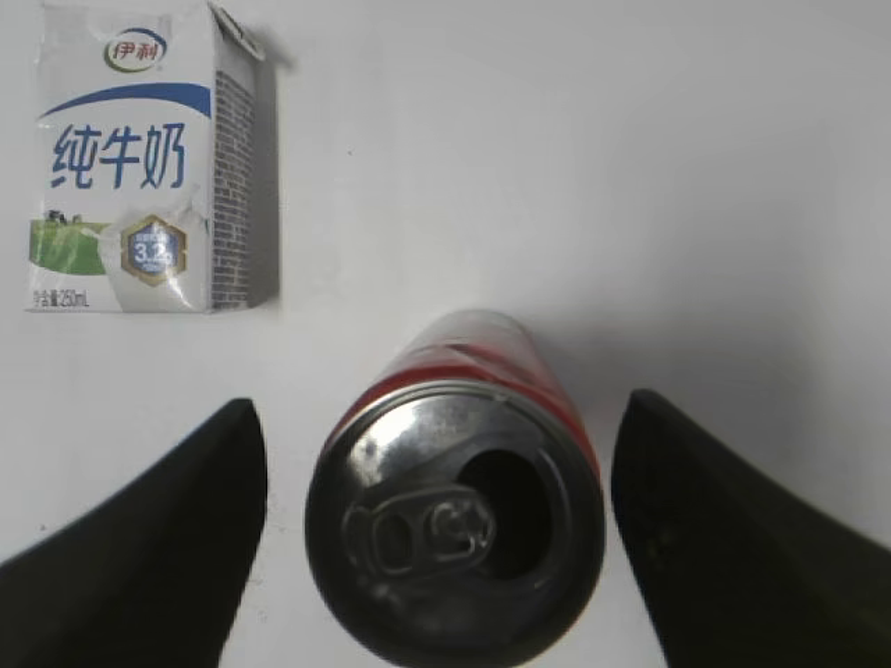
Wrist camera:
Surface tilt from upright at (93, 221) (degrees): 85
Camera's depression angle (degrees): 83
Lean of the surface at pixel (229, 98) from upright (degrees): 4
